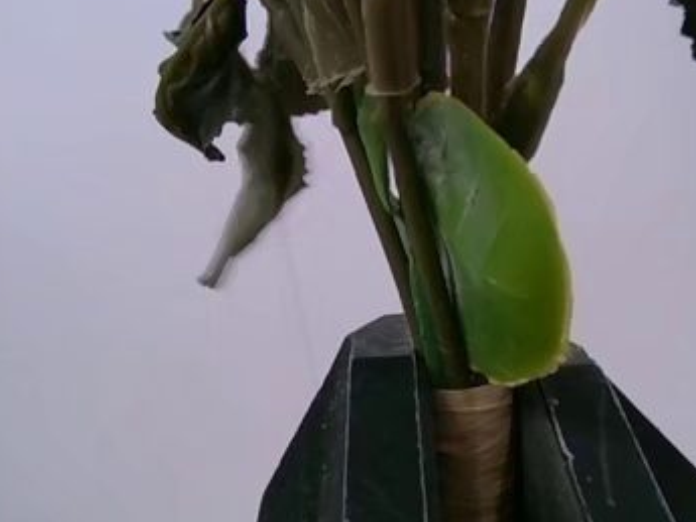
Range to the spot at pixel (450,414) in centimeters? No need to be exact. 8 centimetres.
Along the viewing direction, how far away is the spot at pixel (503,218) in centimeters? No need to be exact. 7 centimetres.
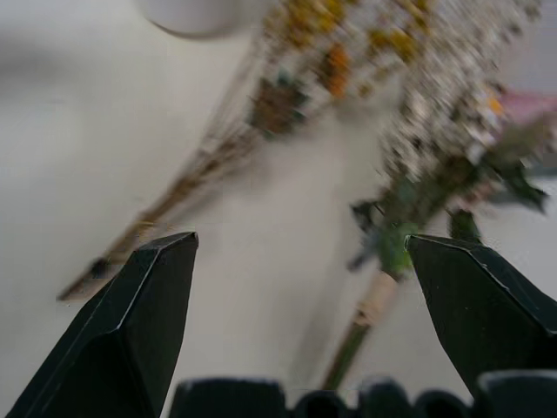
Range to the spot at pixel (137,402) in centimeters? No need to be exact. 6 centimetres.
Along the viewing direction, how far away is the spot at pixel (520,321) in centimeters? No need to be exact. 6 centimetres.
